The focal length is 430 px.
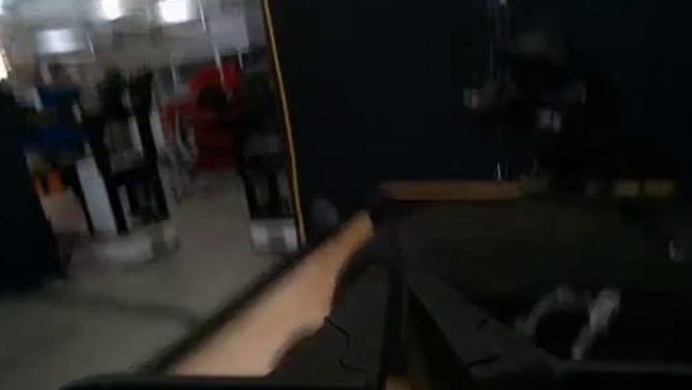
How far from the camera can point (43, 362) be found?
7.493 feet

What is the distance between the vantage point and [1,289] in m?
3.013

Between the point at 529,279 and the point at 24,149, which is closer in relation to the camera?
the point at 529,279

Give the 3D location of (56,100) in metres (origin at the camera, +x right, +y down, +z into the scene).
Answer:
(-2.226, -0.727, 3.295)

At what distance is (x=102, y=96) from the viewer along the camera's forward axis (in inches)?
129.36

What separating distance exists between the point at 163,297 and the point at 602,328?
3.008 meters

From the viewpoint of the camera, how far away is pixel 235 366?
0.424 metres

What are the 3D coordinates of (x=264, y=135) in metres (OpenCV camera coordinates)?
(-0.596, -0.430, 3.158)

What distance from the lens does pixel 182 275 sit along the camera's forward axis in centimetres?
322.5

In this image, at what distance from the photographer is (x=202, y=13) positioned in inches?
165.55

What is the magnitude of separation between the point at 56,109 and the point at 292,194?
8.340 feet

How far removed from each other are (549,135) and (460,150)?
33.88 inches

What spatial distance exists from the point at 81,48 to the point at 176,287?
2951mm

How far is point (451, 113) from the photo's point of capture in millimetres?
1399

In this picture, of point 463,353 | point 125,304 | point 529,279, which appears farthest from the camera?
point 125,304

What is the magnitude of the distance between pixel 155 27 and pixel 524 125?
4.594 meters

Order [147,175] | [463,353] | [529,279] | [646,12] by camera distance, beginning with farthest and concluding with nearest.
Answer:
[147,175], [646,12], [529,279], [463,353]

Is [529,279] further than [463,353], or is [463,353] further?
[529,279]

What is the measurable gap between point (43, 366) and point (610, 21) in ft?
9.534

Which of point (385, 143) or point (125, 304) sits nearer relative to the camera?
point (385, 143)

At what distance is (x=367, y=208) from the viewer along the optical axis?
85.3 centimetres

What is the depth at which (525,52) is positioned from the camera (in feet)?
1.834

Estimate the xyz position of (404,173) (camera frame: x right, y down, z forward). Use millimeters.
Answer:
(212, -78, 1548)
